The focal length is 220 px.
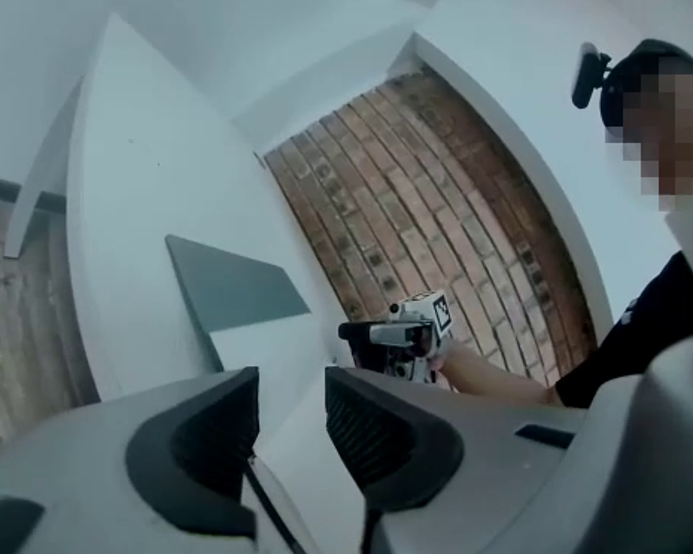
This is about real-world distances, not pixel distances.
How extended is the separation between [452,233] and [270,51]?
69.7cm

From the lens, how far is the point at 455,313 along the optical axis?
631 millimetres

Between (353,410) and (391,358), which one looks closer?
(353,410)

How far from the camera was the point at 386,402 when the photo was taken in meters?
0.072

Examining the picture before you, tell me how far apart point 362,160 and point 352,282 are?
37.6 cm

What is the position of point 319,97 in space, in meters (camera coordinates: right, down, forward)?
(-0.060, -0.572, 0.592)

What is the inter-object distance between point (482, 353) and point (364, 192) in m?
0.580

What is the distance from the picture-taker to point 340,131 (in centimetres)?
65.8

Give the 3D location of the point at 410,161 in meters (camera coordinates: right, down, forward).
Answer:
(0.206, -0.344, 0.641)

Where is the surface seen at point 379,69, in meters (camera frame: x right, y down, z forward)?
(0.146, -0.681, 0.588)

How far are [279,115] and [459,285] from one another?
738mm

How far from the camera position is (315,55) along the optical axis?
1.487ft

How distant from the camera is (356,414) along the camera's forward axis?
83mm

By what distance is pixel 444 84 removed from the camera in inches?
24.72

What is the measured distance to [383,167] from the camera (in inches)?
25.49

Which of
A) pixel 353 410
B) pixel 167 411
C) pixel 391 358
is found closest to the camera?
pixel 167 411

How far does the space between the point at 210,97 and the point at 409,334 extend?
2.294ft

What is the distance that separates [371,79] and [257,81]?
399 mm

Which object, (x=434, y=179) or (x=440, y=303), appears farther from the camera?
(x=434, y=179)

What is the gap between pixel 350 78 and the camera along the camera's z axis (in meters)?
0.576

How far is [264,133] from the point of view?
0.610m

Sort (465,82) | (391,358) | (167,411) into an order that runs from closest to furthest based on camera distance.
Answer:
(167,411), (391,358), (465,82)
